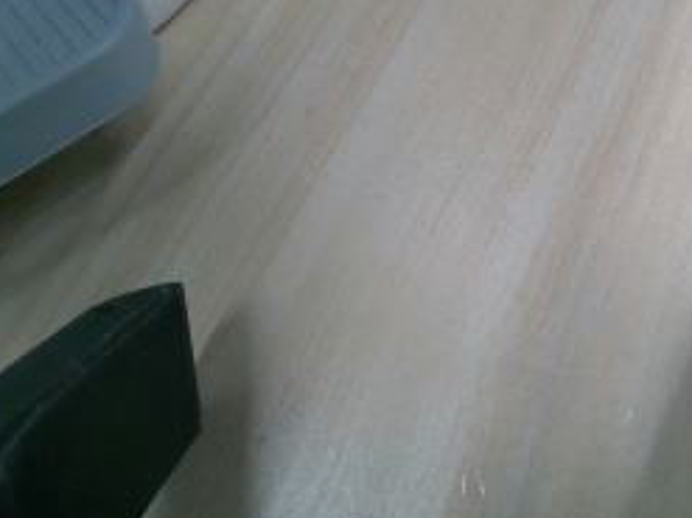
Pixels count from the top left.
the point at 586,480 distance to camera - 0.086 m
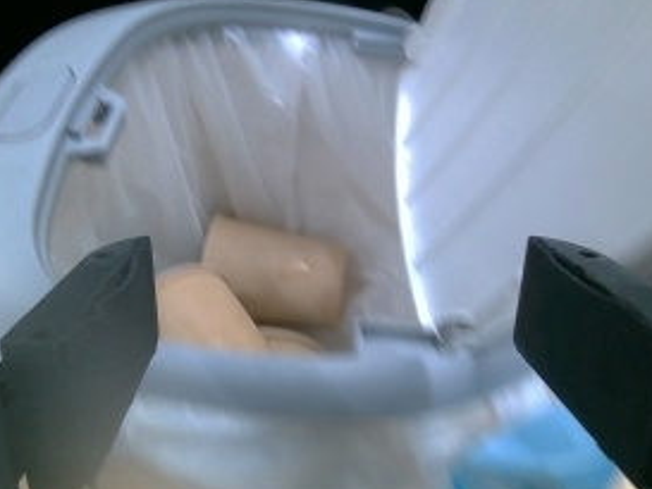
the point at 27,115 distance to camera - 0.168 m
